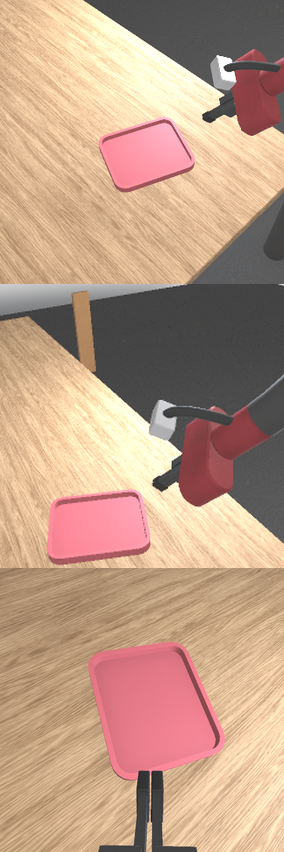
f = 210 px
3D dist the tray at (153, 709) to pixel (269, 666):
22.4 centimetres
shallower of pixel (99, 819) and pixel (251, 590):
pixel (99, 819)
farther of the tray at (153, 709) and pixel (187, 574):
pixel (187, 574)
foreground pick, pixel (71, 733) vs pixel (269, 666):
pixel (71, 733)
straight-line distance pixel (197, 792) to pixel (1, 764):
22.9 centimetres
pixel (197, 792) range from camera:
25.0 centimetres
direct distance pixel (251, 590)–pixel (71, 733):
44.9 centimetres
